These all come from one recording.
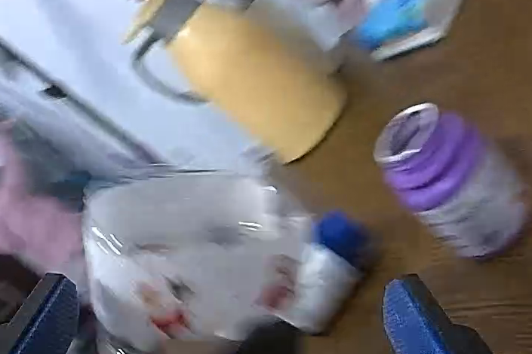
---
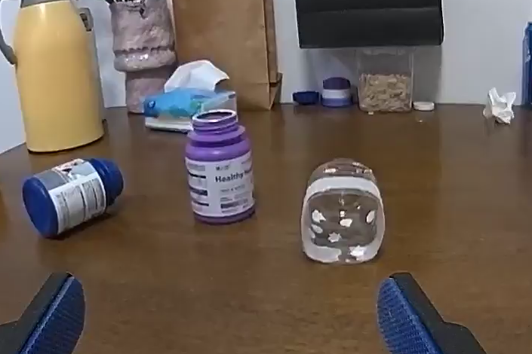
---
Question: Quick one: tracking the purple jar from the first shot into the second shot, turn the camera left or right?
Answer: Left

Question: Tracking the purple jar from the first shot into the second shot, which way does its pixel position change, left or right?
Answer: Left

